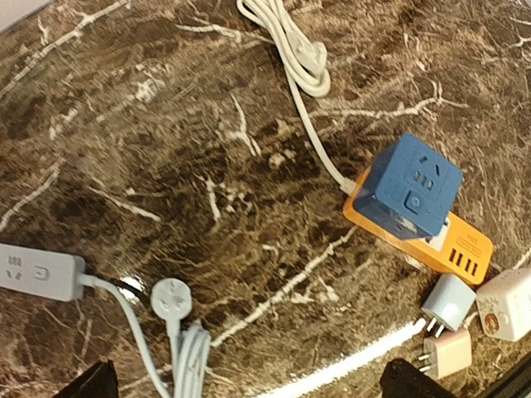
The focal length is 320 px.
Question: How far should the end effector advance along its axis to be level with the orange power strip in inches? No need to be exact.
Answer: 6 inches.

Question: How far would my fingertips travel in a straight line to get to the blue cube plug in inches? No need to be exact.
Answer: 7 inches.

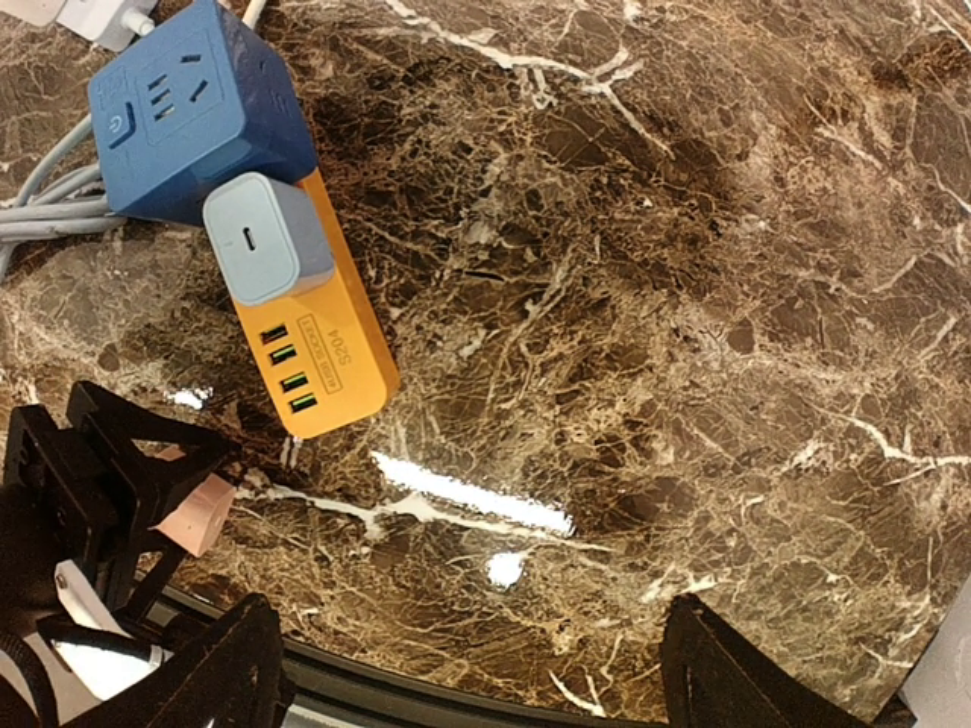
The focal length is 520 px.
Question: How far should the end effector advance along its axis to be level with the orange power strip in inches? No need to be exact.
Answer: 5 inches.

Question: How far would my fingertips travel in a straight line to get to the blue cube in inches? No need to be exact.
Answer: 6 inches.

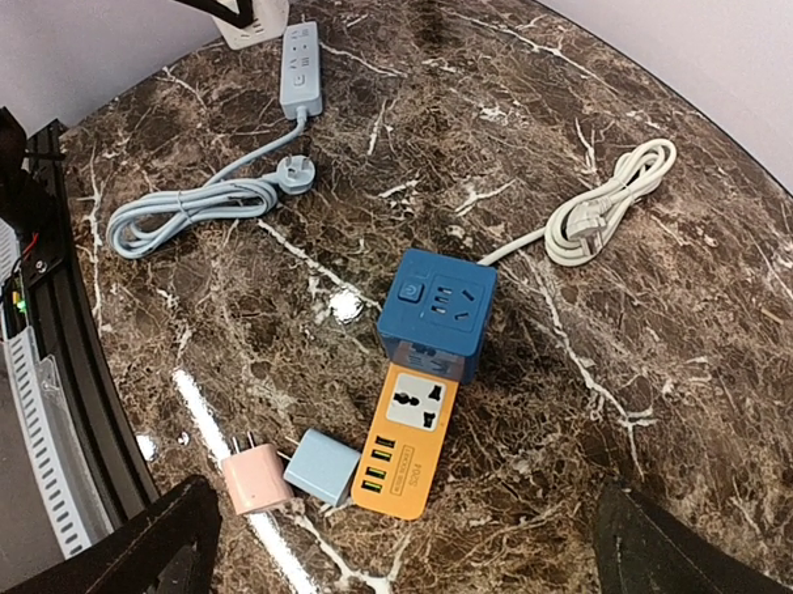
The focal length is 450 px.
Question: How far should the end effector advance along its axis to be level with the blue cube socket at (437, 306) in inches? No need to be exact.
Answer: 6 inches.

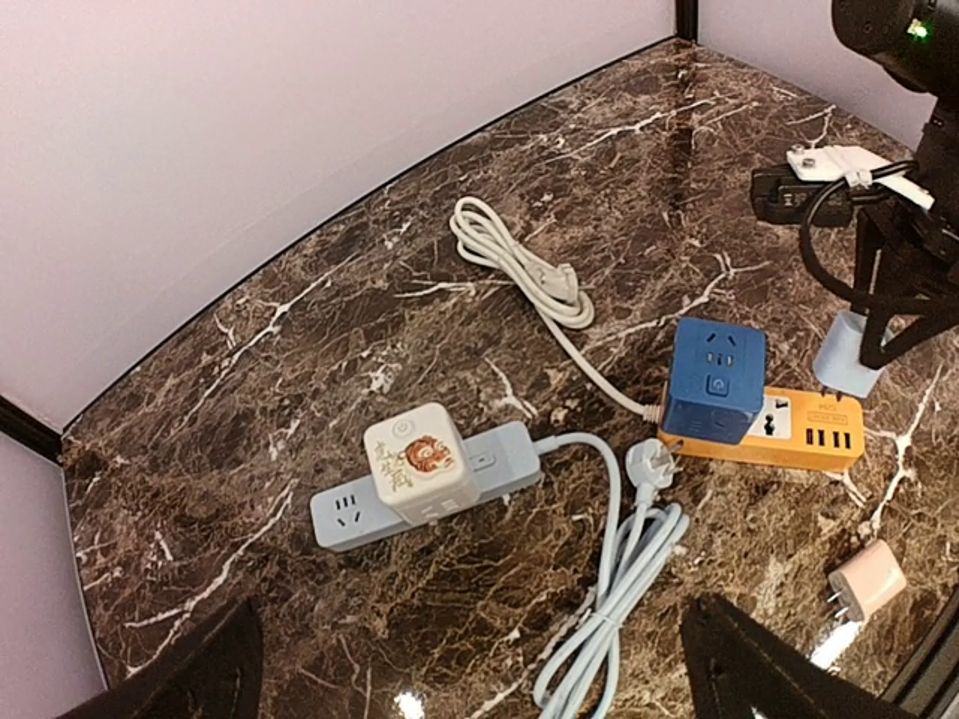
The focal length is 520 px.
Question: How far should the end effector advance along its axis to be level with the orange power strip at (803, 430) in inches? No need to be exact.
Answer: 8 inches.

